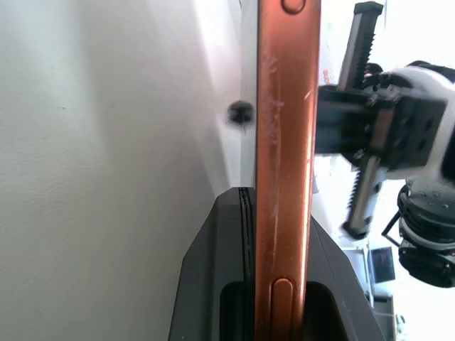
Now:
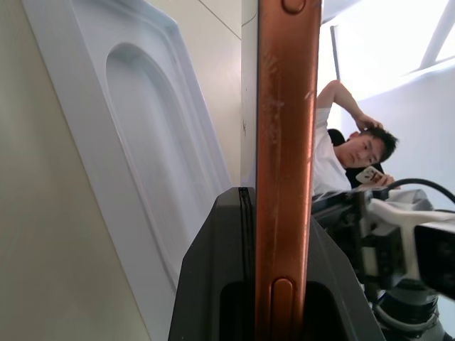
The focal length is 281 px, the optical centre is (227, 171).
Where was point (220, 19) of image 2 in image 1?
out of view
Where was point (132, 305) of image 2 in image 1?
[221, 181]
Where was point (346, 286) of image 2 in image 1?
on the gripper
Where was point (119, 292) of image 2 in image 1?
[213, 168]
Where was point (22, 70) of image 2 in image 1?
out of view
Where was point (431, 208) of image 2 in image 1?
out of view
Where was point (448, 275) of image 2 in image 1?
out of view
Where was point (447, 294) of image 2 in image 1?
out of view
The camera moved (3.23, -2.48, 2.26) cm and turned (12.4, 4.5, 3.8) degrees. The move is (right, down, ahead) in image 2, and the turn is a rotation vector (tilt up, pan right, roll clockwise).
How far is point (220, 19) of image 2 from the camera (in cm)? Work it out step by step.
In image 1: out of view, so can't triangulate
Depth ~ 40.2 cm
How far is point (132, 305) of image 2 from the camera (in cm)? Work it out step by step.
In image 1: (221, 181)
Lens distortion: small
Without the rotation = (221, 181) rotated by (-12.4, -4.5, -3.8) degrees = (201, 245)
Shift in x = 201 - 132 = 69 px
Pixels from centre = 201 - 227 = -26 px
Depth = (focal length * move right - pixels from centre * move ahead) / shift = (281 * 3.23 - (-26) * 2.26) / 69 = (907.63 - (-58.76)) / 69 = 966.39 / 69 = 14.0 cm
